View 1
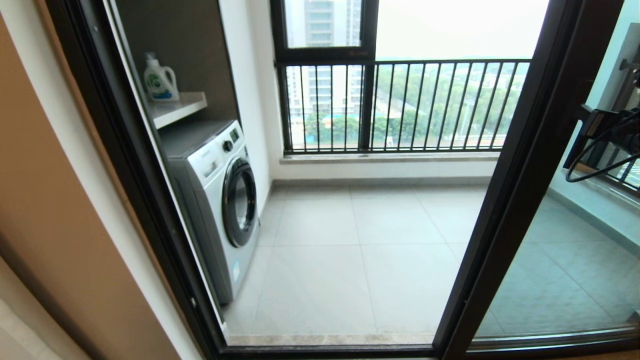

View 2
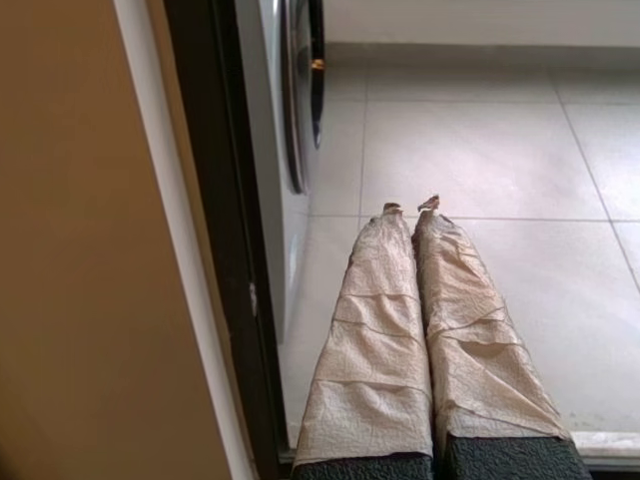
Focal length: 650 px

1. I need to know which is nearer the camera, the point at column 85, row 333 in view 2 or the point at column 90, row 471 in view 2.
The point at column 85, row 333 in view 2.
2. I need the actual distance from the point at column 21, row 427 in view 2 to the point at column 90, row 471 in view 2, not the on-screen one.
Approx. 125 mm.
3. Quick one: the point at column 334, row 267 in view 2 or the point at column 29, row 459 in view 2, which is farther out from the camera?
The point at column 334, row 267 in view 2.
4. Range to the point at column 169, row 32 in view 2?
Approx. 588 mm.
